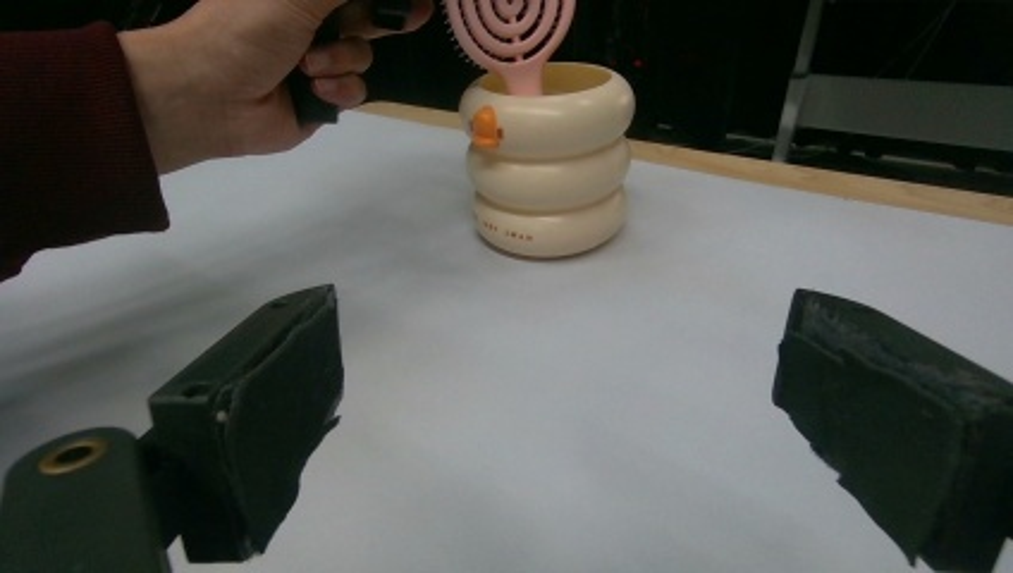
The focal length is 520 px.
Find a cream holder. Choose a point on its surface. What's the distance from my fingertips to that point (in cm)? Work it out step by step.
Where the fingertips would meet: at (547, 315), depth: about 11.2 cm
Cream holder: at (550, 149), depth: about 28.2 cm
Forward = object depth - fingertip depth = 28.2 - 11.2 = 17.0 cm
Right of the fingertips: about 1.5 cm
Down from the fingertips: about -8.0 cm
Straight-line distance = sqrt(forward^2 + right^2 + down^2) = sqrt(17.0^2 + 1.5^2 + (-8.0)^2) = 18.8 cm
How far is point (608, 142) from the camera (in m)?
0.294
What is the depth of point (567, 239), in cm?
31.3
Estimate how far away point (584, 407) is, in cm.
22.7
